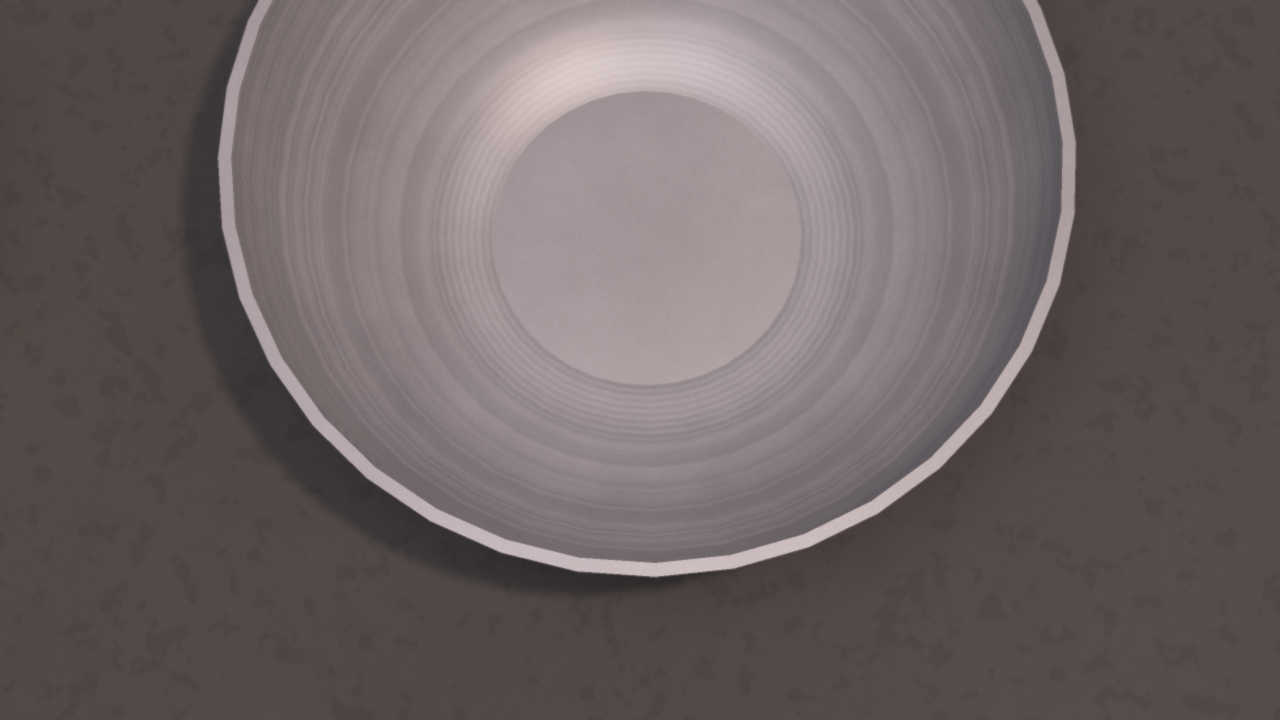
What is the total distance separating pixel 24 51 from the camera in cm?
57.1

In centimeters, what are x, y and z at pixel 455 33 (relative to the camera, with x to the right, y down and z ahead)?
(-4.8, -8.4, 55.2)

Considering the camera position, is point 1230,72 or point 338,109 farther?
point 1230,72

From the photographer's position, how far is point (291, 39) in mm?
516

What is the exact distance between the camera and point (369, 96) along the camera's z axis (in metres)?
0.541

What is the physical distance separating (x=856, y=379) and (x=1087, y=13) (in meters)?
0.125

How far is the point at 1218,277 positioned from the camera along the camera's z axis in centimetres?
55.5

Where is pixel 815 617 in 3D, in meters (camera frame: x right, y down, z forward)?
(0.044, 0.064, 0.533)

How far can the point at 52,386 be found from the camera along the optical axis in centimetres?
54.8

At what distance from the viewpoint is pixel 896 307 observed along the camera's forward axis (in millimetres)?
537

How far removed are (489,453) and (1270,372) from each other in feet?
0.662

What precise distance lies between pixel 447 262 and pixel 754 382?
8.5 cm

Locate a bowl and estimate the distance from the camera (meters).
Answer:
[647, 254], 0.553 meters

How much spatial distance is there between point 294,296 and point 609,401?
8.5 cm

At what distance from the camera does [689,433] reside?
53.8cm

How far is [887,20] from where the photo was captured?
0.544m

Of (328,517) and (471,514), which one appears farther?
(328,517)

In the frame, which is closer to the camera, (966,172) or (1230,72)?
(966,172)
